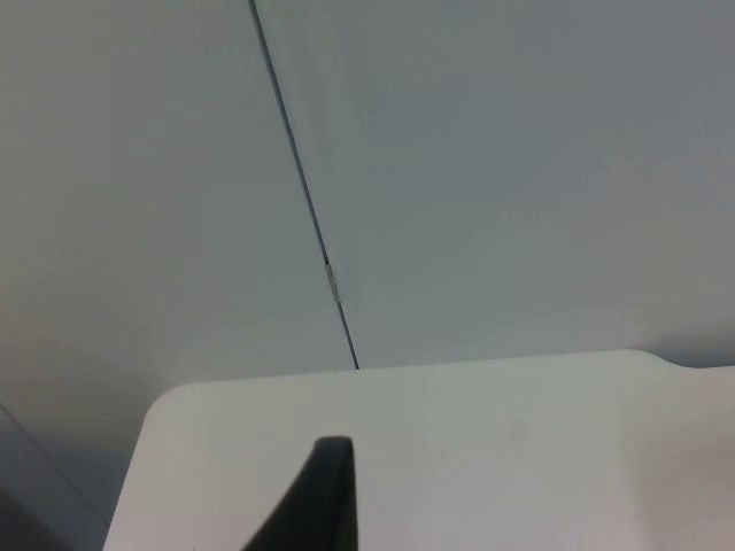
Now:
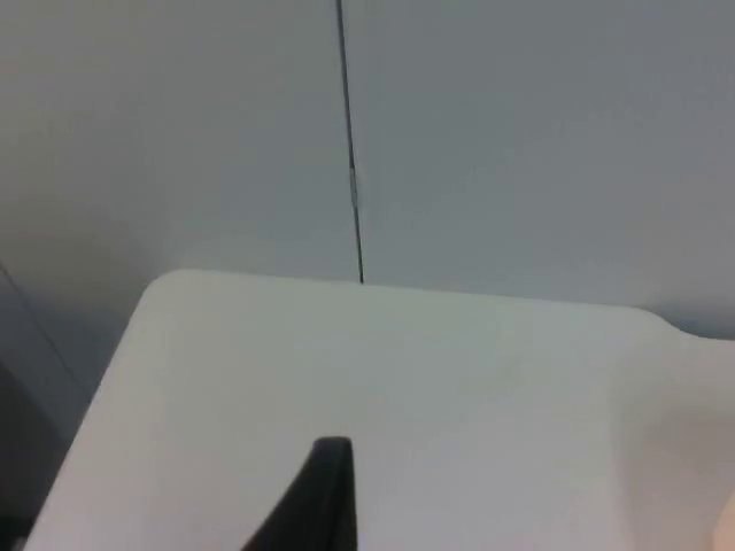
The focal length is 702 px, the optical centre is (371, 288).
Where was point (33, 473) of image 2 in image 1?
out of view
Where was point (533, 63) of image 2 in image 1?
[478, 142]
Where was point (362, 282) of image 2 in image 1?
[357, 369]
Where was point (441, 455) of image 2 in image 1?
[462, 534]
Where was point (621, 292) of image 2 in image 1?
[611, 337]
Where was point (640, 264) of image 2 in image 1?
[622, 308]
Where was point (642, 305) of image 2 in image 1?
[634, 347]
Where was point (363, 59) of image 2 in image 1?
[318, 164]
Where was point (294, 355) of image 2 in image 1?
[301, 454]
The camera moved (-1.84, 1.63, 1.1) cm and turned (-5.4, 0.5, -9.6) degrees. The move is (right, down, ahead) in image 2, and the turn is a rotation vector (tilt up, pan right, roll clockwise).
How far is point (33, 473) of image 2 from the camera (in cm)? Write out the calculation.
Same point in image 1: out of view, so can't triangulate
Depth by eye ≈ 118.3 cm
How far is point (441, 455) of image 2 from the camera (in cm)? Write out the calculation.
Same point in image 1: (462, 534)
Lens distortion: small
Corrected for the turn = (462, 534) rotated by (5.4, -0.5, 9.6) degrees = (418, 473)
Shift in x = 418 - 441 = -23 px
Pixels from centre = 418 - 371 = 47 px
Depth = (focal length * move right - pixels from centre * move ahead) / shift = (702 * (-1.84) - 47 * 1.1) / (-23) = (-1291.68 - 51.7) / (-23) = -1343.38 / (-23) = 58.4 cm
